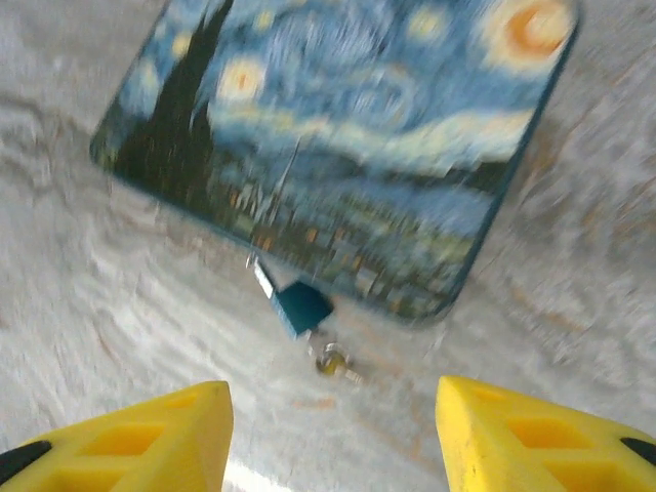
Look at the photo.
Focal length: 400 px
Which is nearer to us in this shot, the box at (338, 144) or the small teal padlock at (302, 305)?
the box

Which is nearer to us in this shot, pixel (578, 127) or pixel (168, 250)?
pixel (578, 127)

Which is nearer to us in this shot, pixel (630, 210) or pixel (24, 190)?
pixel (630, 210)

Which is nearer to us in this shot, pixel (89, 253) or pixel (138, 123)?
pixel (138, 123)

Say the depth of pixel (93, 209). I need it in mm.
271 millimetres

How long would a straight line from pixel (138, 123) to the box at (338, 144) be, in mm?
94 millimetres

